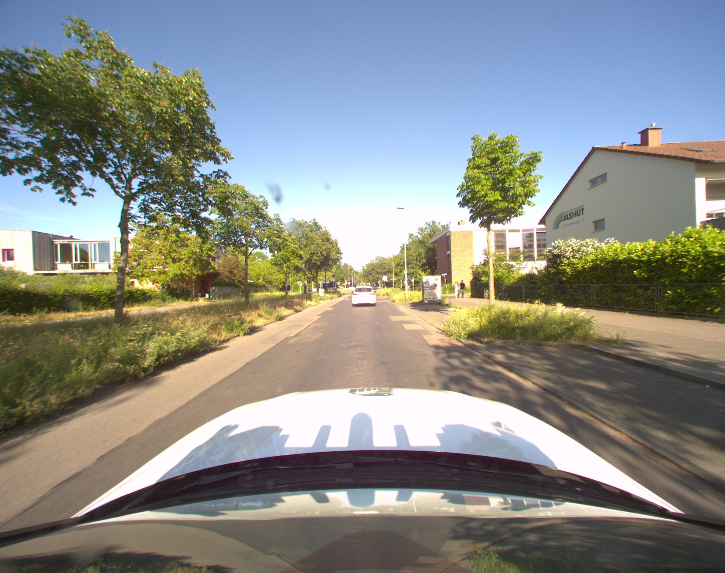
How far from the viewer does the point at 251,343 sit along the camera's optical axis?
314 inches

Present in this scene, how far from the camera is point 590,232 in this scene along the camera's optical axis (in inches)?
679

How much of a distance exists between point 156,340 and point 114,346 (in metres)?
1.00

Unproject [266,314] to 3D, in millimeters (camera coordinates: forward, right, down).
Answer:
(13164, -4914, 1439)

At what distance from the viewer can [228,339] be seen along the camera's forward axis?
28.5 feet

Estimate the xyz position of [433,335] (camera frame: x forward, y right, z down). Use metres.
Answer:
(8.37, 2.04, 1.54)

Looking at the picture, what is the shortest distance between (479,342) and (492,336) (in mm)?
350

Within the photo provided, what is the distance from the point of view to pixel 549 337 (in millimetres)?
6336

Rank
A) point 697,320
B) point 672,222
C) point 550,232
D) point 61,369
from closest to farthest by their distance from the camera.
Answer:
point 61,369 < point 697,320 < point 672,222 < point 550,232

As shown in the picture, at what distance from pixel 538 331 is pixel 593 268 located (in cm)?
754

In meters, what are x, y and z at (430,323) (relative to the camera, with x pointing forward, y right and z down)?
(10.95, 2.53, 1.53)

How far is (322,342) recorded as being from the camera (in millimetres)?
7460

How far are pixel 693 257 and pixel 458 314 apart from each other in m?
6.84

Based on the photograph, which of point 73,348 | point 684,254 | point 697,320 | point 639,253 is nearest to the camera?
point 73,348

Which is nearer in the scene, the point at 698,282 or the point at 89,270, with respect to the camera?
the point at 698,282

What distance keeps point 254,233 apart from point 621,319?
1672cm

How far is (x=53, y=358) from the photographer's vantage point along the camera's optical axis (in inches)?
167

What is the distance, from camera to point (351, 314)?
14.5 meters

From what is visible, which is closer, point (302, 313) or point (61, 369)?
point (61, 369)

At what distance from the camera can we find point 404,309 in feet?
55.1

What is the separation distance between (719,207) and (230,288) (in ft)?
129

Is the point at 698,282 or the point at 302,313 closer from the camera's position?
the point at 698,282

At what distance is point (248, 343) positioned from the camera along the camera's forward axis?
26.1ft
